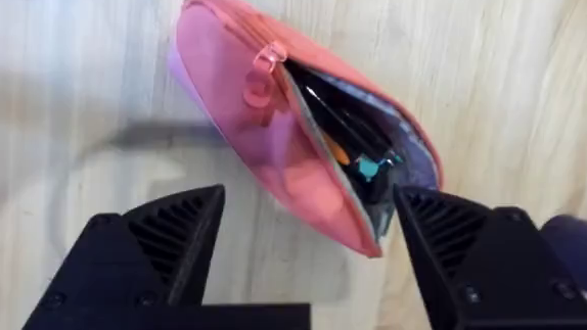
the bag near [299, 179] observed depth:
10.3 in
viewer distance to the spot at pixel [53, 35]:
10.9 in
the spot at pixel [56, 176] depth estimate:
11.5 in
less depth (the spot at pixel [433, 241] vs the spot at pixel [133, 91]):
The spot at pixel [433, 241]
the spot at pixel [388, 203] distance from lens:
12.1 in
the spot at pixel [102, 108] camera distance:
11.5 in
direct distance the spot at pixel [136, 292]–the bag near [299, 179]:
5.8 in
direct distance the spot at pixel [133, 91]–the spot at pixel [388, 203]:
8.7 in
